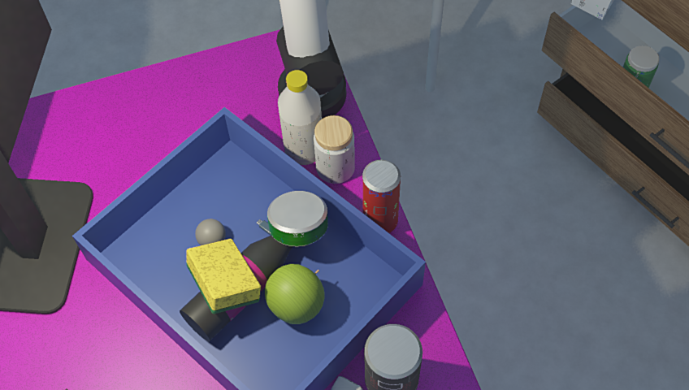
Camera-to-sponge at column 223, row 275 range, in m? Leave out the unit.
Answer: 1.24
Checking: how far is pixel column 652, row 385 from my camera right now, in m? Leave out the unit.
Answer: 2.19
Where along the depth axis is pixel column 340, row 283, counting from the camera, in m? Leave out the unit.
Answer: 1.33
